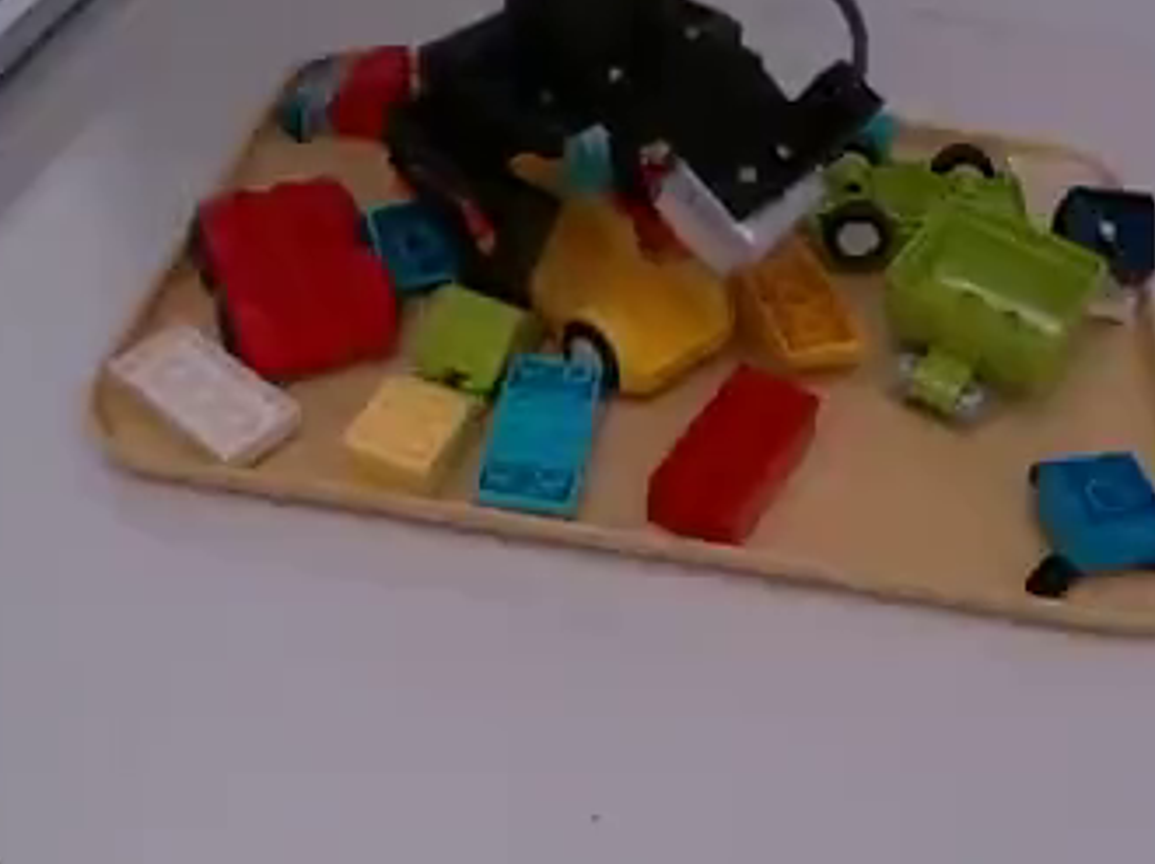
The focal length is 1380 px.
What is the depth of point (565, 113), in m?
0.443
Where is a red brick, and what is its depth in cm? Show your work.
Position in the image: (733, 452)
Edge pixels: (692, 428), (779, 492)
Span in the image = √((779 − 692)² + (492 − 428)²) = 108 px
Actual span ≈ 3.5 cm
Distance from the camera = focal length × actual span / span in the image = 1380 × 3.5 / 108 = 44.7 cm
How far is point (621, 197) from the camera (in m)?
0.525
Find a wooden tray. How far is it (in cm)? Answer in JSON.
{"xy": [901, 526], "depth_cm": 45.7}
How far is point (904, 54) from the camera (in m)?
0.706
